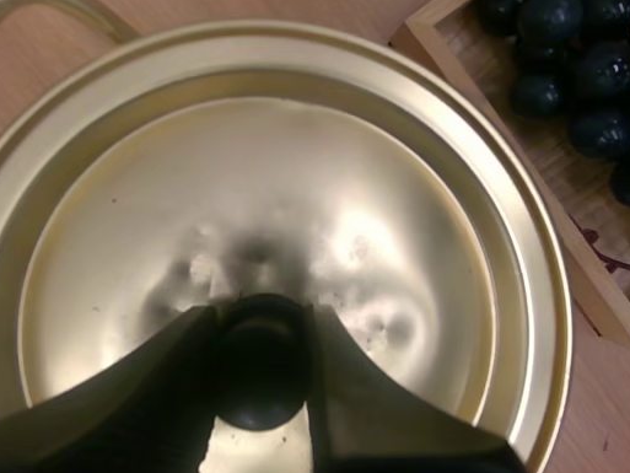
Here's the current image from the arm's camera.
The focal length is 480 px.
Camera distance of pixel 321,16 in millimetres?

195 mm

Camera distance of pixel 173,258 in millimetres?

132 mm

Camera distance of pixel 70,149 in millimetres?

122 mm

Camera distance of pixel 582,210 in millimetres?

199 mm

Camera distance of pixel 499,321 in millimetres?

138 mm

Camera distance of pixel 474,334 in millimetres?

138 mm

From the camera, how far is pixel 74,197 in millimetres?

127 mm

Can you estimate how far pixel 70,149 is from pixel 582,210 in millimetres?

193 mm

